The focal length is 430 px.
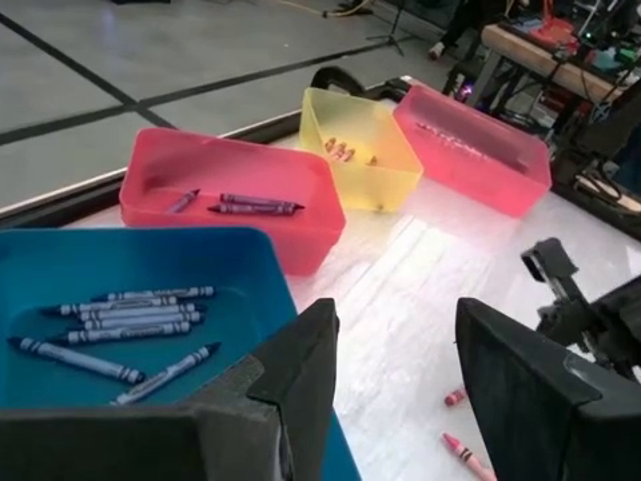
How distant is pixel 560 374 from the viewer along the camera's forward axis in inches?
2.46

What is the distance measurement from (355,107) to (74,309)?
1.401 ft

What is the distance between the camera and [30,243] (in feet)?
0.959

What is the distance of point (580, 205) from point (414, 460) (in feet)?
1.930

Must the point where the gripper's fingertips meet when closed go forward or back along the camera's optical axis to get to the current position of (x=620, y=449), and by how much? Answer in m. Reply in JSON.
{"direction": "back", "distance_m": 0.063}

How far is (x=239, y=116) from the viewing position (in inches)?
70.71

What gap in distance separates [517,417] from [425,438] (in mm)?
291

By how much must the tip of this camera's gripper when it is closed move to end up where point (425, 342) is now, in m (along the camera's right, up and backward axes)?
(0.081, -0.077, -0.295)

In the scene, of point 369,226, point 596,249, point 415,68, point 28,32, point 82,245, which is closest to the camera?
point 82,245

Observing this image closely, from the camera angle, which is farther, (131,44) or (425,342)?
(131,44)

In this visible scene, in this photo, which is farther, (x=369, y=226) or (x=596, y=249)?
(x=596, y=249)

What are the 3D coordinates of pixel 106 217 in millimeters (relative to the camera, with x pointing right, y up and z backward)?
(-189, 21, -399)

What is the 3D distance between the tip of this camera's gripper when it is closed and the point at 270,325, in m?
0.244

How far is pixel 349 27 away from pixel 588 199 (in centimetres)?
284.5

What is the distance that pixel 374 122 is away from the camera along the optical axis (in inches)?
23.88

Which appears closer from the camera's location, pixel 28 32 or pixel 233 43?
pixel 28 32

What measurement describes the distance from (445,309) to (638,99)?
0.410 m

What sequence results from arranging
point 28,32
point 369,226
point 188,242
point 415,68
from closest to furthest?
point 188,242 → point 369,226 → point 28,32 → point 415,68

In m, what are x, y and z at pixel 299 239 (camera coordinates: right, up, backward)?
(-0.017, 0.001, -0.387)

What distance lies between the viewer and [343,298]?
0.417 m

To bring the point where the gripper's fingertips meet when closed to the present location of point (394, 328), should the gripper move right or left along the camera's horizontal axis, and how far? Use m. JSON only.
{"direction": "right", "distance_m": 0.052}

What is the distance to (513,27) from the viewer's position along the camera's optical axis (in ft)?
5.079

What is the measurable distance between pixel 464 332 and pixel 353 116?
21.45 inches

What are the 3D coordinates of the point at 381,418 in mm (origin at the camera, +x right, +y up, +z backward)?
(48, -138, -331)

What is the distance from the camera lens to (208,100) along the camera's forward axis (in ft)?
5.947

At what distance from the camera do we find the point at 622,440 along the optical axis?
4.5 centimetres

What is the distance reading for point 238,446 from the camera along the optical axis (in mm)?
46
